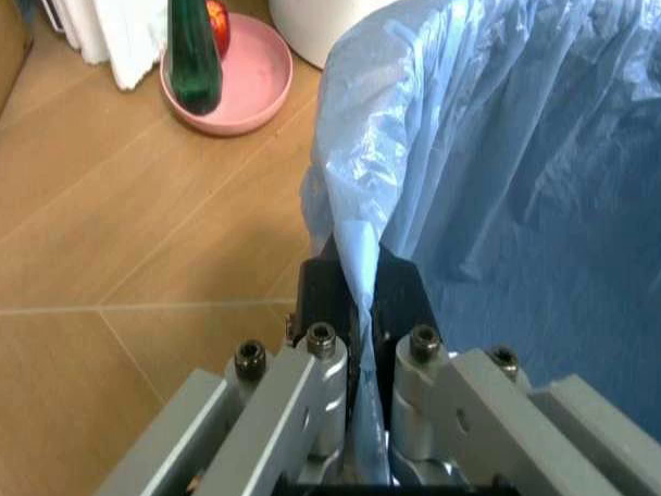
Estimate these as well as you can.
Pixel (x=652, y=260) — depth? Answer in centimeters. Round it. ~20 centimetres
Pixel (x=12, y=435) — depth? Answer in centimeters. Round it. ~36 centimetres
Pixel (x=94, y=426) — depth? Answer in centimeters. Round it. ~37 centimetres
Pixel (x=264, y=218) — depth? Answer in centimeters. Round it. ~50 centimetres
Pixel (x=63, y=381) — depth? Answer in centimeters. Round it. ~38 centimetres
Pixel (x=516, y=265) — depth? Answer in centimeters. Round it. ~24 centimetres
Distance of pixel (x=295, y=45) from the lens? Answer in centimeters. Round it. ~64 centimetres
Estimate how far pixel (x=295, y=45) lies from pixel (x=516, y=265) in the physical scene. Answer in centimeters. Round it. ~53 centimetres
